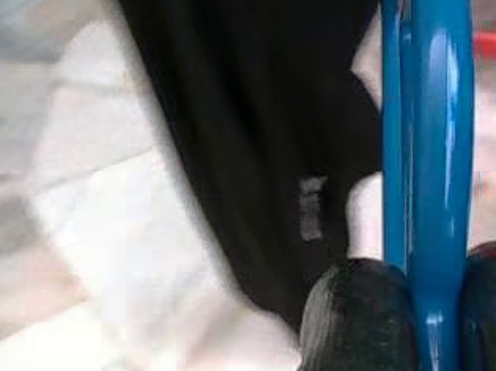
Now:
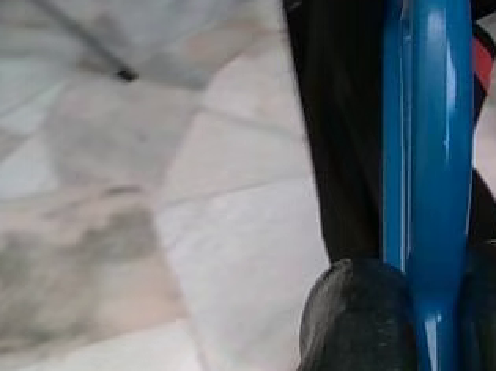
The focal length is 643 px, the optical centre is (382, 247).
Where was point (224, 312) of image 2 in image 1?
[126, 288]
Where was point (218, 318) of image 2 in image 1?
[120, 295]
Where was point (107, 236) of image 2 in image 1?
out of view
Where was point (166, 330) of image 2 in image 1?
[67, 318]
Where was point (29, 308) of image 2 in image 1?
out of view
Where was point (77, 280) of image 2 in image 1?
out of view
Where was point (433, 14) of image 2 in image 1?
moved
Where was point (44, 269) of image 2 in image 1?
out of view
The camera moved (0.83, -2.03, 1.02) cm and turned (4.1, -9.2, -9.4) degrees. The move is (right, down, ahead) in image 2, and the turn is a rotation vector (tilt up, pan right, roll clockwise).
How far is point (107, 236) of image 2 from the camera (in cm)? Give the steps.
In image 1: out of view, so can't triangulate
Depth by eye ≈ 111.0 cm
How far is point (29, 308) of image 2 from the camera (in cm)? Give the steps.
In image 1: out of view, so can't triangulate
Depth by eye ≈ 105.8 cm
